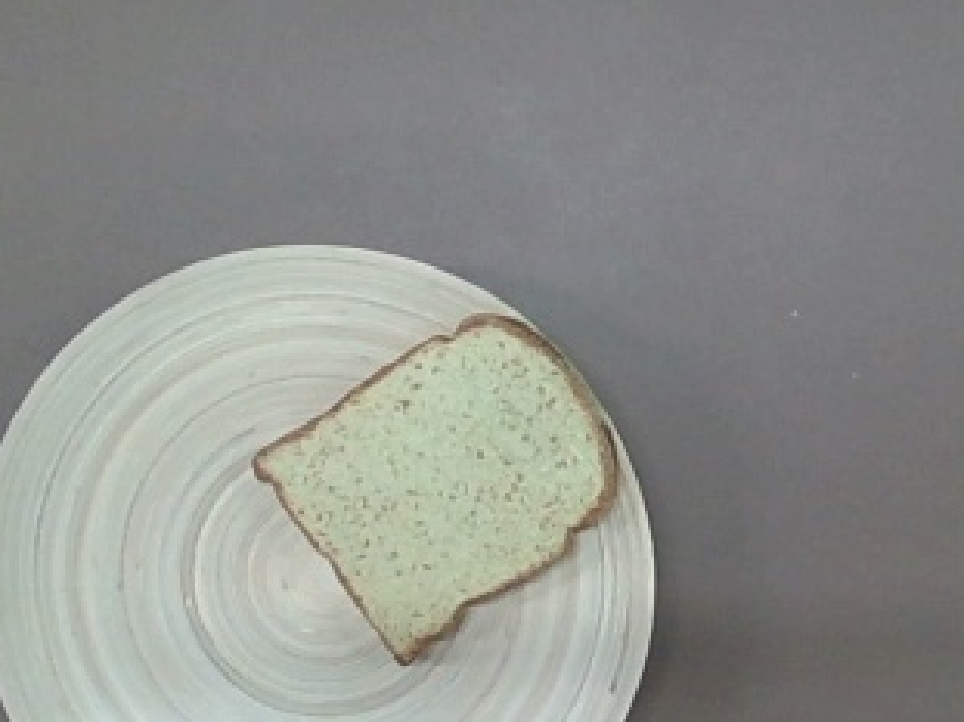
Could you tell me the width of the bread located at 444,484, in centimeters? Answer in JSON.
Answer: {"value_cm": 14.3}
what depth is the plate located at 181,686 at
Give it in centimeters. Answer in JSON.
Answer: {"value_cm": 55.9}
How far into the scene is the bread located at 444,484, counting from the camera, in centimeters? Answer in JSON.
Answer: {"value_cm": 52.1}
